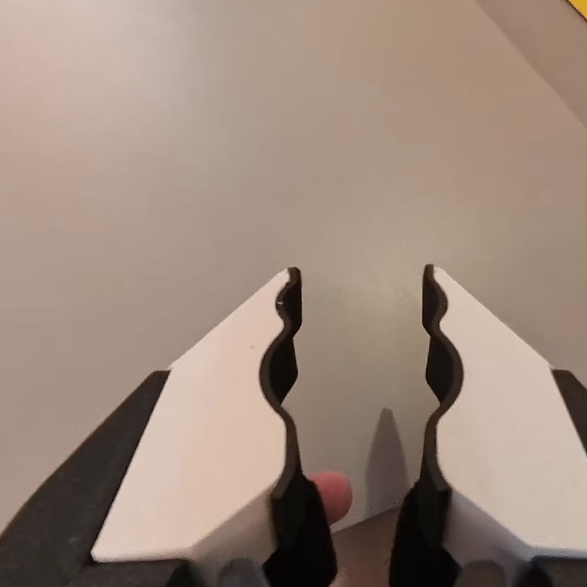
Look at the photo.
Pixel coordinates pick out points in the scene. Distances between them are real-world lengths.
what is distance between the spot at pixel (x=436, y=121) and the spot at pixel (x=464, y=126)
16 millimetres
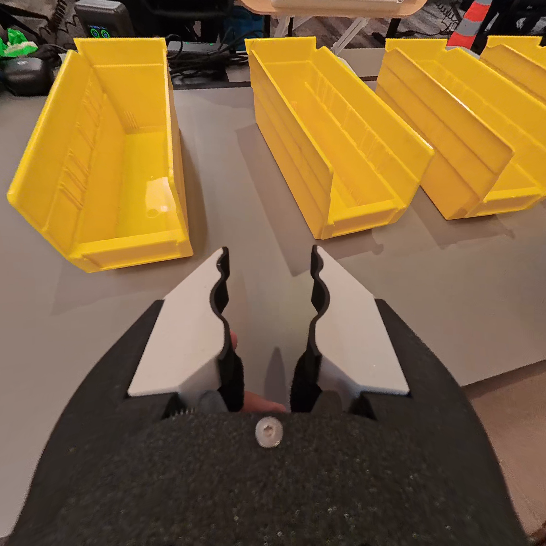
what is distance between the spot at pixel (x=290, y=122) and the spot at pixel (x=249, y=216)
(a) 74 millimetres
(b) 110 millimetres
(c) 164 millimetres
b
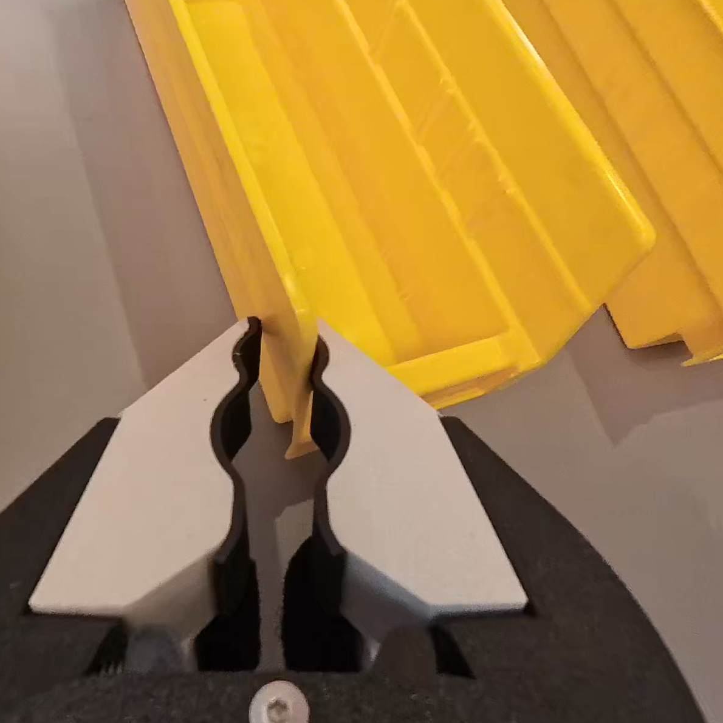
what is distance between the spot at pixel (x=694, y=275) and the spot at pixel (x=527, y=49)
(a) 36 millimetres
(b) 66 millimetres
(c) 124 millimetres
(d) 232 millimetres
c
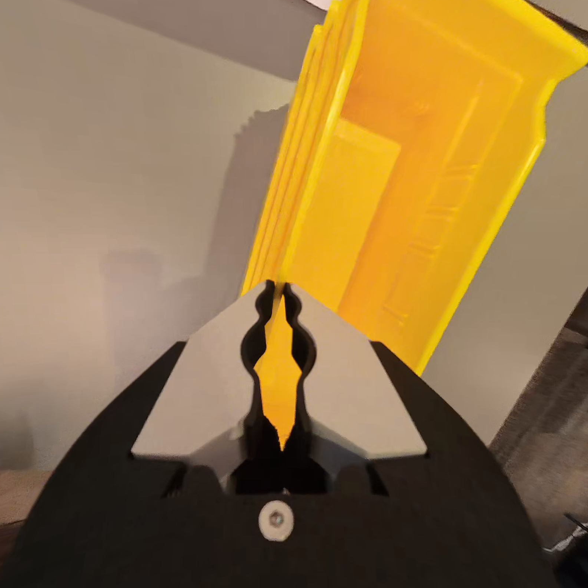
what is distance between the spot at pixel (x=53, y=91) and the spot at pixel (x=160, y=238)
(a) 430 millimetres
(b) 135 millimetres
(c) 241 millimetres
b
